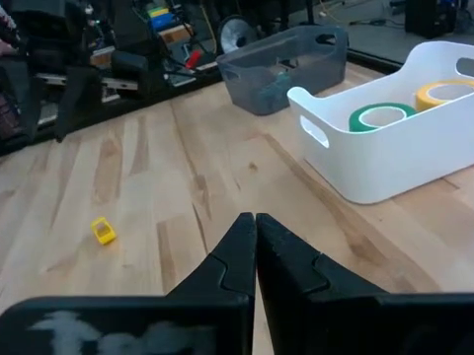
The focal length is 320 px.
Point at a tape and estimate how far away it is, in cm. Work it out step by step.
Pixel: (375, 114)
Edge pixels: (350, 124), (407, 105)
Apparent size = sqrt((407 - 350)^2 + (124 - 105)^2) = 60 px
Actual size: about 6.1 cm
Distance = focal length * actual size / apparent size = 320 * 6.1 / 60 = 32.5 cm
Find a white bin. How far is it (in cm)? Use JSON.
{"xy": [375, 163], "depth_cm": 26.4}
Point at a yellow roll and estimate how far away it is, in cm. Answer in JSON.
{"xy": [441, 92], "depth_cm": 32.5}
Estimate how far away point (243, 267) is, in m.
0.07
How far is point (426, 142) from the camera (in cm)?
26.5
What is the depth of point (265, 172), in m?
0.38
